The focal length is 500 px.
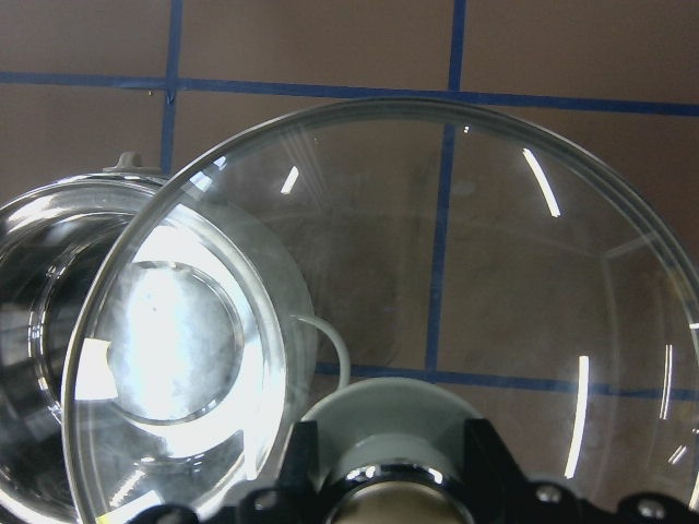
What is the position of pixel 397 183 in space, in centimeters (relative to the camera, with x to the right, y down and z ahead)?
(3.0, -5.5, 37.1)

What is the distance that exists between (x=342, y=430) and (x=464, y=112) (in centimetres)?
12.5

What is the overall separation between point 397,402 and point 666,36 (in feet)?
1.390

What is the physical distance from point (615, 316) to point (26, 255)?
41.9 cm

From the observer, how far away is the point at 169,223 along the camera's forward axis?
20.4 centimetres

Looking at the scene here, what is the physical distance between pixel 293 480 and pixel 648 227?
0.509ft

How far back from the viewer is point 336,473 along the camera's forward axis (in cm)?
14.0

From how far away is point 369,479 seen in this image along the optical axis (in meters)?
0.130

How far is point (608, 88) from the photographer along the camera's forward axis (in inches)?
16.50

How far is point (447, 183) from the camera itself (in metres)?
0.370

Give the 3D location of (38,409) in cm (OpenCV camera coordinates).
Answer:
(-23.7, 11.3, 37.6)

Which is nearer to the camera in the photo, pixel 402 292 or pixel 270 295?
pixel 270 295

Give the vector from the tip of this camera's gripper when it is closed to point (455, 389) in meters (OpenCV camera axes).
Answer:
(0.074, 0.052, 0.271)

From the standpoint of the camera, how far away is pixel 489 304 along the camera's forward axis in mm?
419

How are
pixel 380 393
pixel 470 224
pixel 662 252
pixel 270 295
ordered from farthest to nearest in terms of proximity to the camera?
pixel 470 224
pixel 270 295
pixel 662 252
pixel 380 393

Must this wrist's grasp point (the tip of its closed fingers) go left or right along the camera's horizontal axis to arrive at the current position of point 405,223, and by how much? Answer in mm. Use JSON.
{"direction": "right", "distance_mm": 28}

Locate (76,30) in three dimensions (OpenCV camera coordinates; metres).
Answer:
(-0.242, -0.199, 0.435)

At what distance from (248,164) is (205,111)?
0.262 meters

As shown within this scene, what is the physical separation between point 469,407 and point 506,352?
0.952 feet

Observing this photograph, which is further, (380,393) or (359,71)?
(359,71)

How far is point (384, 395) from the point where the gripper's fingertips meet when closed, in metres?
0.017

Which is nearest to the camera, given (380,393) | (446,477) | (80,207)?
(446,477)

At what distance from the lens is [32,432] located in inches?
14.29

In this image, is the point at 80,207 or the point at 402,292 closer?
the point at 80,207

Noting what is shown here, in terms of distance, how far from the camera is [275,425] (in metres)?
0.286

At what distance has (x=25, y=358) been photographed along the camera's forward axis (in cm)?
37.6

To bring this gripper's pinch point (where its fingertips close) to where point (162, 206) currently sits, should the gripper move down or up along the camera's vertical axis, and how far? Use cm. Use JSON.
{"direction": "up", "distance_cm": 8.1}
